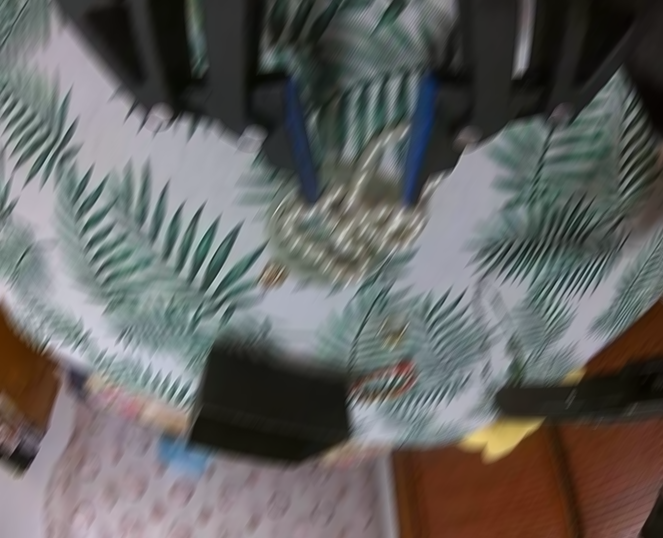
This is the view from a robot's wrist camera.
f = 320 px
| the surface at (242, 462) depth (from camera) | 1.743 m |
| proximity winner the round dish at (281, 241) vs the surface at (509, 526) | the round dish at (281, 241) |
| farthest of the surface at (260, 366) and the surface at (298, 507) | the surface at (298, 507) |
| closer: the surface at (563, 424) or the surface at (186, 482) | the surface at (563, 424) |
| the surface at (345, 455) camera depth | 1.288 m |
